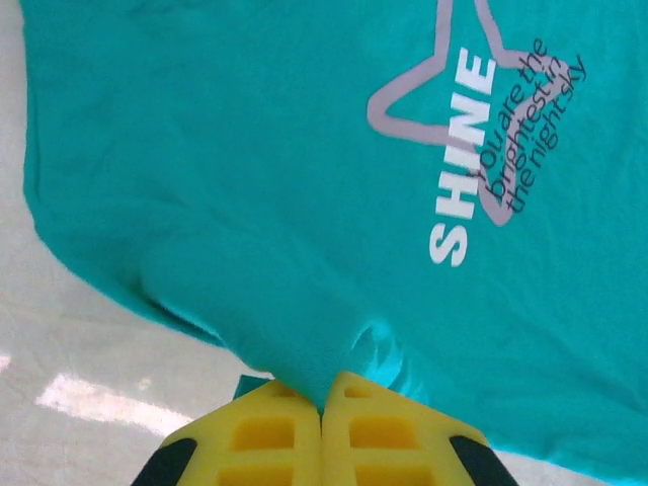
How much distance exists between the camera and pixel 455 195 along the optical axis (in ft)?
0.871

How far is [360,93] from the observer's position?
23.1cm

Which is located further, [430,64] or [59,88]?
[430,64]

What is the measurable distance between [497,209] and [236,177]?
0.612ft

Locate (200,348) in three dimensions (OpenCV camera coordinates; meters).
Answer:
(-0.062, 0.055, 0.209)

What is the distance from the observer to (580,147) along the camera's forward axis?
0.313m

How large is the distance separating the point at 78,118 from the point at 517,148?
0.275 meters

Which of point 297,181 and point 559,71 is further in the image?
point 559,71

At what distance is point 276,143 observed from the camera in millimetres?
212

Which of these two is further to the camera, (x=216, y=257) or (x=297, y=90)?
(x=297, y=90)

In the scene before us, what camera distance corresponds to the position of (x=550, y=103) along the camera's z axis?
0.969 feet

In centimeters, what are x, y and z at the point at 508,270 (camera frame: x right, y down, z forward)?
(14.0, 1.9, 29.0)

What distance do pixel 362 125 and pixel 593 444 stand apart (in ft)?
1.132

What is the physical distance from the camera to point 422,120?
250 millimetres

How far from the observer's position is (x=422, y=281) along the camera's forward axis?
25.9 cm

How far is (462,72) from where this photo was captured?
0.260 m

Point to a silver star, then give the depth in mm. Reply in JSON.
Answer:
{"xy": [378, 109], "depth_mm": 238}

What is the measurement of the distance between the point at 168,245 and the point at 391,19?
0.183 m
